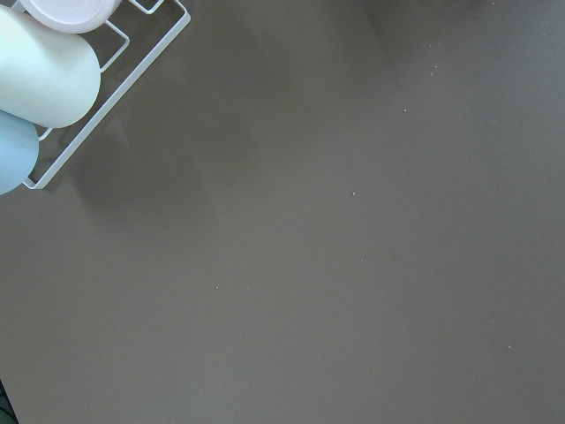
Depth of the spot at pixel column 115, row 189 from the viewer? around 402 mm
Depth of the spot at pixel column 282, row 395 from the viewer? around 406 mm
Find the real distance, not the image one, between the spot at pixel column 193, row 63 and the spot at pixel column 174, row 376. around 308 mm
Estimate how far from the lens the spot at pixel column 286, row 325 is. around 401 mm
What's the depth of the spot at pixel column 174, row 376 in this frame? around 411 mm
